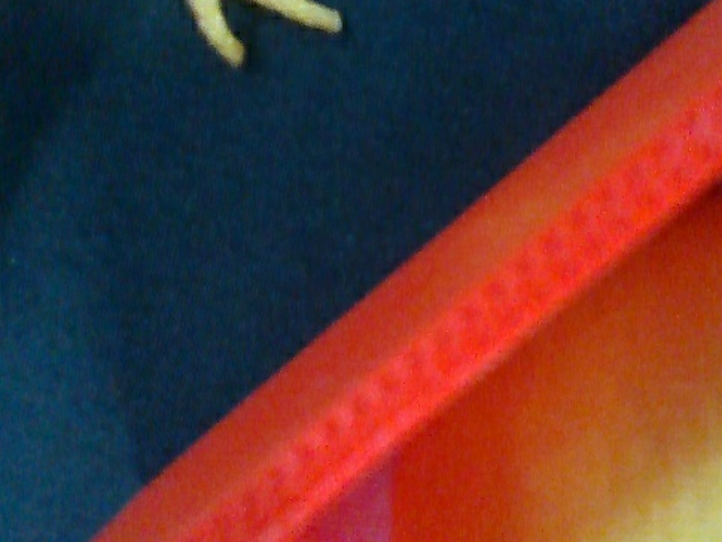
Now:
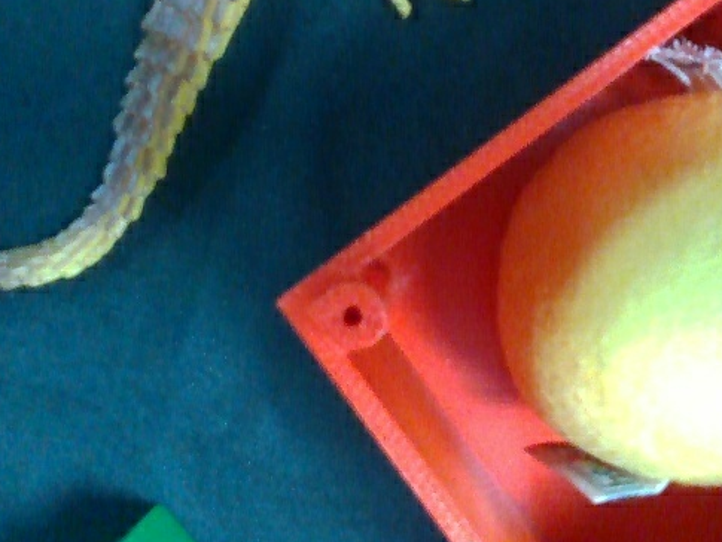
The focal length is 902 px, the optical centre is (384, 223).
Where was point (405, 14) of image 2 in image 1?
[234, 60]
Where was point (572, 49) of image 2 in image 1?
[513, 100]
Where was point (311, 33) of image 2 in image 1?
[82, 99]
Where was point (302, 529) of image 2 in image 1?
out of view
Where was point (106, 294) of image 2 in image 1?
out of view
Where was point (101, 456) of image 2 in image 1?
out of view
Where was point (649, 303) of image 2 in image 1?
out of view
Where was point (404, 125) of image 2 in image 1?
[246, 242]
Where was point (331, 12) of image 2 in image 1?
[111, 63]
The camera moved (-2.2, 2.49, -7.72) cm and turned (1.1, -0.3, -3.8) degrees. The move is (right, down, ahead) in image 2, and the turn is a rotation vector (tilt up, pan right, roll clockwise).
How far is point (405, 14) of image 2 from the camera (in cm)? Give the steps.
Match in image 1: (234, 60)
Lens distortion: small
With the camera's turn undone = (234, 60) rotated by (-1.1, 0.3, 3.8) degrees = (250, 69)
Shift in x = 250 - 405 = -155 px
Pixels from centre = 250 - 384 = -134 px
Depth = (focal length * move right - pixels from centre * move ahead) / shift = (902 * (-2.2) - (-134) * (-7.72)) / (-155) = (-1984.4 - 1034.48) / (-155) = -3018.88 / (-155) = 19.5 cm
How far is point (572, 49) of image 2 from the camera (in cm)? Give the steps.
Match in image 1: (513, 100)
Lens distortion: small
With the camera's turn undone = (513, 100) rotated by (-1.1, 0.3, 3.8) degrees = (525, 126)
Shift in y = 126 - 49 = 77 px
Pixels from centre = 126 - 223 = -97 px
Depth = (focal length * move down - pixels from centre * move ahead) / shift = (902 * 2.49 - (-97) * (-7.72)) / 77 = (2245.98 - 748.84) / 77 = 1497.14 / 77 = 19.4 cm
